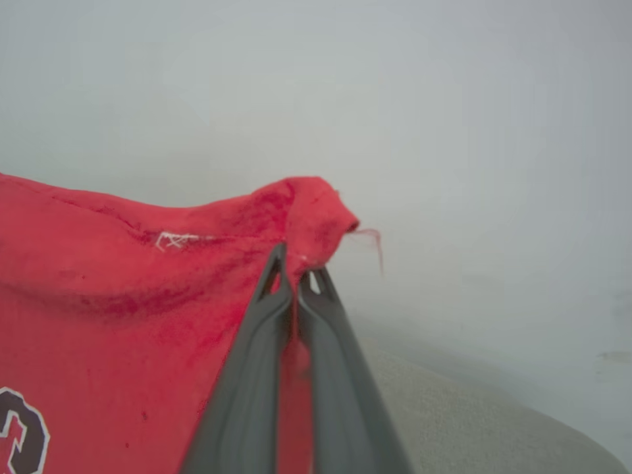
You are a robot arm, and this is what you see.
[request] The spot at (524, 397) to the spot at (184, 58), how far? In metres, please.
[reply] Around 0.735m.
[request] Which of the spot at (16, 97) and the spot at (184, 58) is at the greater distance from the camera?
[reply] The spot at (16, 97).
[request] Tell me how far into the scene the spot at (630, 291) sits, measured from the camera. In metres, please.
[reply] Around 0.411m.
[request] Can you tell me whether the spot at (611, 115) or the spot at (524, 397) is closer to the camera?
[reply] The spot at (611, 115).
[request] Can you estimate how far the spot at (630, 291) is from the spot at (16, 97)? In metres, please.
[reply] Around 1.045m.
